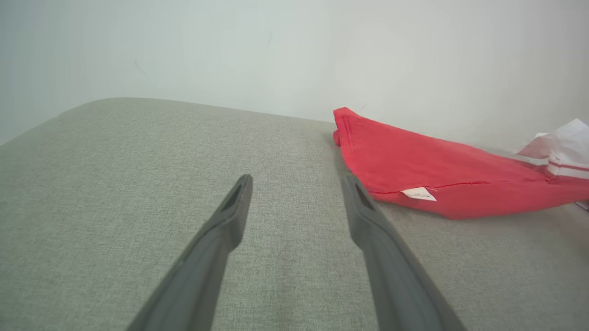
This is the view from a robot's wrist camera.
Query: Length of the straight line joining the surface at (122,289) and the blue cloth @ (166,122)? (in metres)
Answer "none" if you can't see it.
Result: none
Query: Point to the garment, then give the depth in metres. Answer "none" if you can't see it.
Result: (437,170), 0.272 metres
